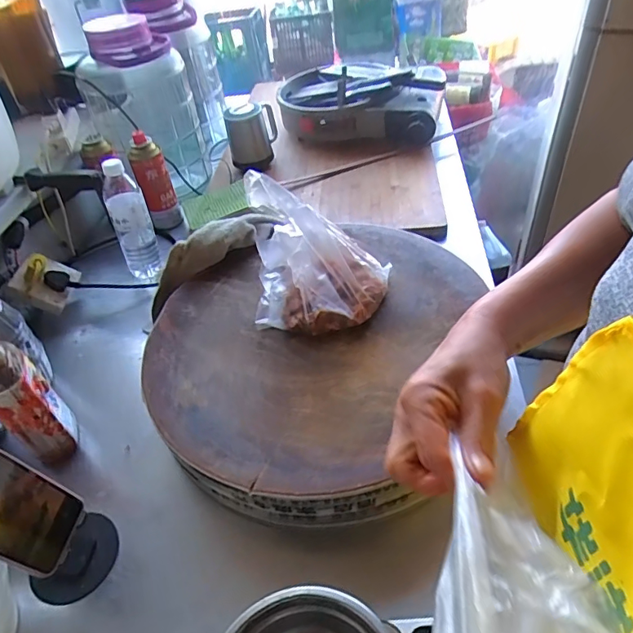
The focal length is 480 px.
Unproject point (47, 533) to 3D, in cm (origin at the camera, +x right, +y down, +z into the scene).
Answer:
(-25.9, 20.9, 46.3)

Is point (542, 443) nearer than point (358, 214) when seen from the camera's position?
Yes

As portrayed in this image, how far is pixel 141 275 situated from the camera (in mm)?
871

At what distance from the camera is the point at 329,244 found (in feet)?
2.081

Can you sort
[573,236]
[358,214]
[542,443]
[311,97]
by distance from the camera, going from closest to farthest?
[542,443]
[573,236]
[358,214]
[311,97]

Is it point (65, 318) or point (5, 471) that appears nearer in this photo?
point (5, 471)

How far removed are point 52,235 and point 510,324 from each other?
0.840 metres

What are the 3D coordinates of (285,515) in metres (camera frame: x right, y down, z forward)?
(-0.033, 0.208, 0.504)

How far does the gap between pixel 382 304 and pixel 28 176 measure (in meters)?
0.613

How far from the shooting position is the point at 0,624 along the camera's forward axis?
0.468 metres

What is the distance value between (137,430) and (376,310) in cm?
36.3

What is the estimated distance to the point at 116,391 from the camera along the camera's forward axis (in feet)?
2.354

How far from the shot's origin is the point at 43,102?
904 millimetres

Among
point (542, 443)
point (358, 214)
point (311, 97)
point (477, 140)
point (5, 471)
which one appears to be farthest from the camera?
point (477, 140)

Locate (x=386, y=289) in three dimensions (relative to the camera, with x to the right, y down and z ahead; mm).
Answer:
(96, -37, 663)

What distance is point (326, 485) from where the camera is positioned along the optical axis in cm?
47.2

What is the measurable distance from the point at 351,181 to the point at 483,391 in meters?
0.818

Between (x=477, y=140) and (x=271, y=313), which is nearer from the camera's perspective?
(x=271, y=313)

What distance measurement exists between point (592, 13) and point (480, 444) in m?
1.324

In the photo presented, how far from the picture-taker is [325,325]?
2.047 feet

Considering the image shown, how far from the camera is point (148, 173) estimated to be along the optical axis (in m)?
0.898

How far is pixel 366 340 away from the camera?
1.996ft

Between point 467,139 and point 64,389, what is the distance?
1559 millimetres
